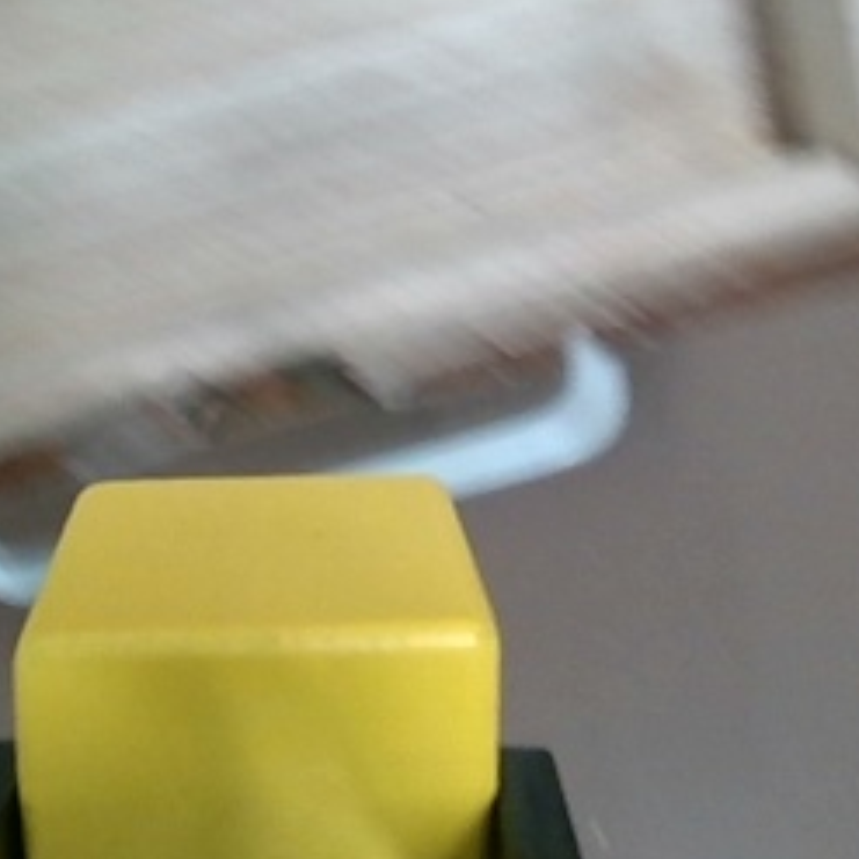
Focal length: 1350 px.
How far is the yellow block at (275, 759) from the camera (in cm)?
13.9
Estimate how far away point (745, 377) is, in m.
0.492
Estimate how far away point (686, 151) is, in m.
0.358
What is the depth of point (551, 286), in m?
0.334
